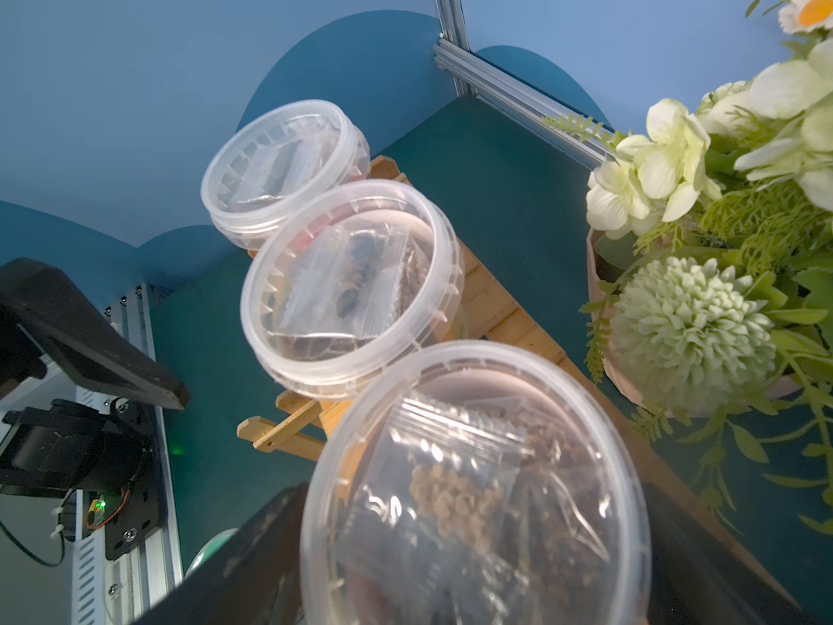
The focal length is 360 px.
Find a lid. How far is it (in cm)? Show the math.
Position in the image: (352, 286)
Opposite edges: (254, 350), (449, 222)
Size in pixels = √((449 − 254)² + (350 − 222)²) = 233 px
Actual size ≈ 6.6 cm
Distance from the camera = focal length × actual size / size in pixels = 360 × 6.6 / 233 = 10.2 cm
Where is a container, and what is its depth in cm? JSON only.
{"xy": [299, 151], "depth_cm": 15.2}
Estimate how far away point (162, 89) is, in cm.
50.9
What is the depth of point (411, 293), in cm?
10.4
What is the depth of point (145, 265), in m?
0.637
